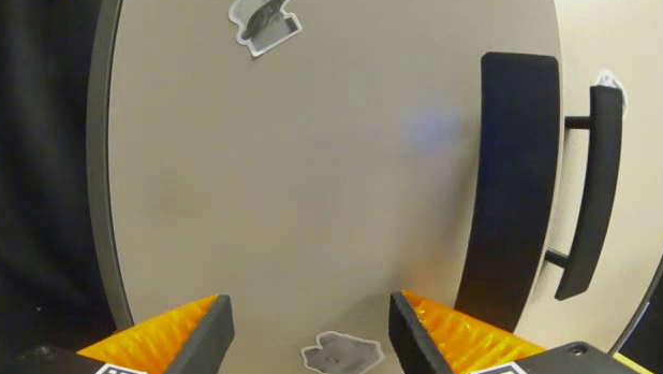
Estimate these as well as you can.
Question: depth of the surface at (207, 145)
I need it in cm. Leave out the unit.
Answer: 17.3

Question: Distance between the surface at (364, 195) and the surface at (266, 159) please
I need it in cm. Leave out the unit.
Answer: 5.4

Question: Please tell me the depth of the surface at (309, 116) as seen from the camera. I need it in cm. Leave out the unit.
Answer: 16.7

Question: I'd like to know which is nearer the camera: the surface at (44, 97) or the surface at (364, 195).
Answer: surface at (364, 195)

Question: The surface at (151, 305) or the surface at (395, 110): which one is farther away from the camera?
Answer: surface at (151, 305)

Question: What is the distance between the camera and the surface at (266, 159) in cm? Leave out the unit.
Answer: 17.3

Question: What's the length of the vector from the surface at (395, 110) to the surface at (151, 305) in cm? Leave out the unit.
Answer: 20.8

